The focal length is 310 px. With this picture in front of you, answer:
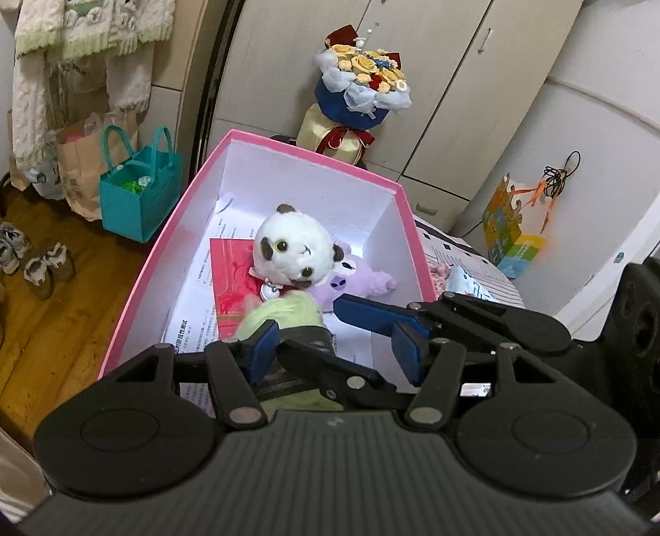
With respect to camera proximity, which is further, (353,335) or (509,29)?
(509,29)

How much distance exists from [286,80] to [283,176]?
27.44 inches

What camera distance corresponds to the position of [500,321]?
0.151 meters

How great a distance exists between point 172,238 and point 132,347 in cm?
8.4

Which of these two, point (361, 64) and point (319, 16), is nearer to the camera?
point (361, 64)

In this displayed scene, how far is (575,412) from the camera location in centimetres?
4.9

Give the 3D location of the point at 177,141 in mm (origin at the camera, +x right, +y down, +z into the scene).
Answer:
(-626, -452, 1068)

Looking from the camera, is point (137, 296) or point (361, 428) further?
point (137, 296)

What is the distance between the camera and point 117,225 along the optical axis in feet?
2.654

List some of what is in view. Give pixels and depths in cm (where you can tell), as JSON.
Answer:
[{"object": "red card", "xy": [231, 272], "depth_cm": 30.6}, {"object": "bouquet", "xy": [363, 83], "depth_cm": 63.7}, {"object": "purple plush", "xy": [359, 280], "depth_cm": 30.8}, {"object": "teal bag", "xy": [140, 194], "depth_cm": 74.4}, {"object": "white plush", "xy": [288, 252], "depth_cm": 25.1}, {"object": "light-green yarn ball", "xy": [284, 316]}]

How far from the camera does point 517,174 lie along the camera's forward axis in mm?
975

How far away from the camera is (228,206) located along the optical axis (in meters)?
0.363

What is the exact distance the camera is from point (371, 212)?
0.371m

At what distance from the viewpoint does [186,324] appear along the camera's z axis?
0.249 meters

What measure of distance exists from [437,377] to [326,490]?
47 mm

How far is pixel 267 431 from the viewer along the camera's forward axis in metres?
0.052

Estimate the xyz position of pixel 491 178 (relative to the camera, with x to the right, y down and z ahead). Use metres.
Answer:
(0.651, -0.311, 1.121)

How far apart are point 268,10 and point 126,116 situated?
610 millimetres
